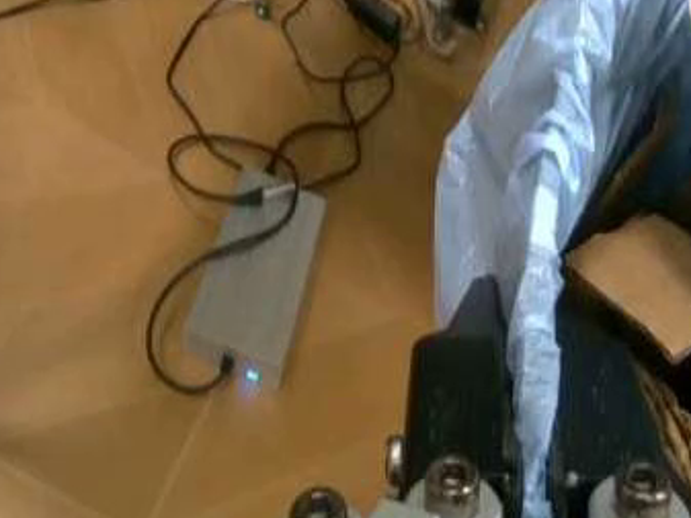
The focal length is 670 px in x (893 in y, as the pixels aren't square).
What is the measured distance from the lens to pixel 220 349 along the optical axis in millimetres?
924

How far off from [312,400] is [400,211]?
0.331 m

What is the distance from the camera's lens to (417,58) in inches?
54.36

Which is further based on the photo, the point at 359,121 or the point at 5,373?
the point at 359,121

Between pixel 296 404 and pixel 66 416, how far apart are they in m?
0.280

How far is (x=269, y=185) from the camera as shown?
3.461 ft

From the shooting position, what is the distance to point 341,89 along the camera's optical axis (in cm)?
127.7

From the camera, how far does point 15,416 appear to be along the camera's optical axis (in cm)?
85.9

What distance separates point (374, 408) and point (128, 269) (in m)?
0.373

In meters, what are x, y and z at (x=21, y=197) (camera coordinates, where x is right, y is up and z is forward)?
(-0.441, 0.061, 1.012)

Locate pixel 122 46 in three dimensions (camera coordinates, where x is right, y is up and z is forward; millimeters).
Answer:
(-361, 262, 1197)

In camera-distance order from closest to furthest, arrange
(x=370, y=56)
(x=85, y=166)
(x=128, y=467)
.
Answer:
(x=128, y=467) < (x=85, y=166) < (x=370, y=56)

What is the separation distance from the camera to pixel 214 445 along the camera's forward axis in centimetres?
89.0

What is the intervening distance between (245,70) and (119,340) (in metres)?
0.464

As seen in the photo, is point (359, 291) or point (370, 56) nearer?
point (359, 291)

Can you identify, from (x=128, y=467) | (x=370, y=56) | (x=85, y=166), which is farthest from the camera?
(x=370, y=56)

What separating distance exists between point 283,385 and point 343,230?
24.8 centimetres

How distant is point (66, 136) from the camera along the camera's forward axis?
1.081 meters

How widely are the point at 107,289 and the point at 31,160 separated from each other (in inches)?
7.89

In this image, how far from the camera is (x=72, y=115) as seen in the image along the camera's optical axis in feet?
3.618

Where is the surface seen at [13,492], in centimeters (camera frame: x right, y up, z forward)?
(-37.3, -20.2, 81.6)

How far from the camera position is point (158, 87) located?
1172 millimetres
